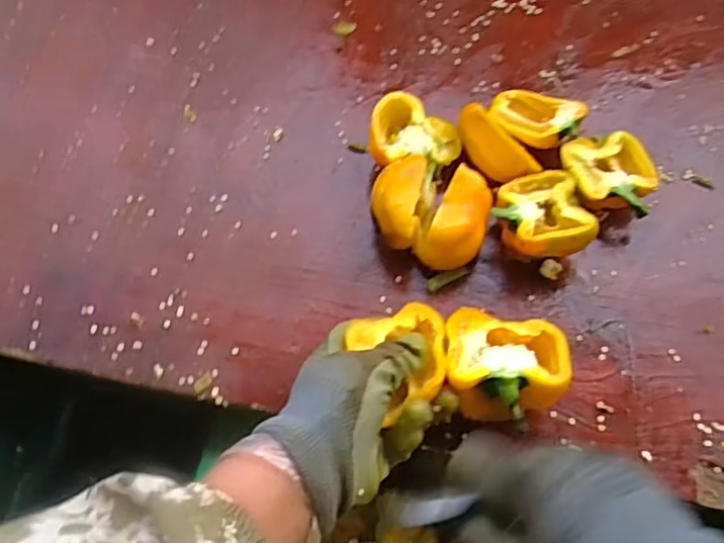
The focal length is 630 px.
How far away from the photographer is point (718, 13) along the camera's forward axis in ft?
1.999

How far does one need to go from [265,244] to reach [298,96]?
0.517 feet

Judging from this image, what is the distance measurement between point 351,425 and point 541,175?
0.263 metres

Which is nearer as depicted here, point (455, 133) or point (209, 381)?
point (209, 381)

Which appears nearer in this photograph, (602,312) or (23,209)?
(602,312)

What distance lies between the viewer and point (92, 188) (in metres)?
0.529

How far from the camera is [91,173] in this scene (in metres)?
0.537

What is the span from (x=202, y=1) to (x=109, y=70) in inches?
4.72

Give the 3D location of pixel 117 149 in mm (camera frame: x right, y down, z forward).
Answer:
(-212, -106, 548)

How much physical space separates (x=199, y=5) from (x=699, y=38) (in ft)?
1.583

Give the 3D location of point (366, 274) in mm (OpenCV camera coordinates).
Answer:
(3, 2, 486)

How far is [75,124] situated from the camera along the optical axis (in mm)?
565

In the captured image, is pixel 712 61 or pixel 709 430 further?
pixel 712 61

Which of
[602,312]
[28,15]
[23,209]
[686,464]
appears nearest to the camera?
[686,464]

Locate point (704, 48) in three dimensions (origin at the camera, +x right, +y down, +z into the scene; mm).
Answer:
(317, -207, 586)

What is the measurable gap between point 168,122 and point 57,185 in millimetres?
108

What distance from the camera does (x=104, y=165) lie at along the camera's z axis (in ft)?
1.773

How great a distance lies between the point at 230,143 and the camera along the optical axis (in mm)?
551

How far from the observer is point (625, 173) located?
1.581 feet

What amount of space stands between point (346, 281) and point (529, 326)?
0.141 m

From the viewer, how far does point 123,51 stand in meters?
0.605

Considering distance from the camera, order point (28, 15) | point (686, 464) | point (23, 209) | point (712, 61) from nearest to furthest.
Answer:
point (686, 464), point (23, 209), point (712, 61), point (28, 15)

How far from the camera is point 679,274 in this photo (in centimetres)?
47.5
